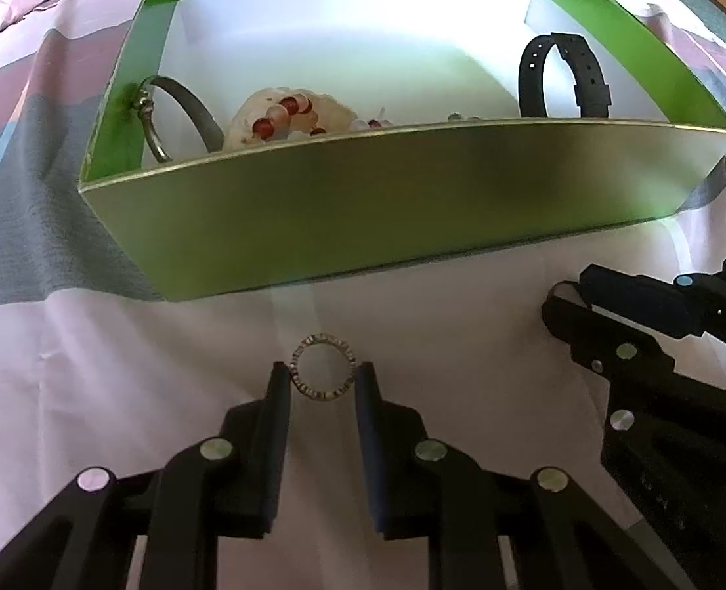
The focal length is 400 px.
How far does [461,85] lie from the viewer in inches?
8.41

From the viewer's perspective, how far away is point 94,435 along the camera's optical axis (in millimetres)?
118

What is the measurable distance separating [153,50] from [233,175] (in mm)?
119

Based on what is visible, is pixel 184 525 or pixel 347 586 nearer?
pixel 184 525

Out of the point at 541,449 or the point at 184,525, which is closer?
the point at 184,525

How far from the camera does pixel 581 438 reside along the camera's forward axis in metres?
0.133

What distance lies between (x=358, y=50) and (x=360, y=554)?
26.4cm

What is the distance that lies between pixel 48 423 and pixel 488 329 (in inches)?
6.98

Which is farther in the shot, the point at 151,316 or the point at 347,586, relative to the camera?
the point at 151,316

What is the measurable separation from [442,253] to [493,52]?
181mm

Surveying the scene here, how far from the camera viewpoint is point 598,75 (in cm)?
14.2

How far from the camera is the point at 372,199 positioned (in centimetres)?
11.5

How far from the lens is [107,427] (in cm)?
12.0

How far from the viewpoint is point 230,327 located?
0.143 m

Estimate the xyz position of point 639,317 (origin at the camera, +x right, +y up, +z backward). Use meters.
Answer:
(0.110, -0.011, -0.132)

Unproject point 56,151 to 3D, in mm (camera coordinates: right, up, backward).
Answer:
(-174, 81, -172)

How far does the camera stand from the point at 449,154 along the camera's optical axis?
104 millimetres
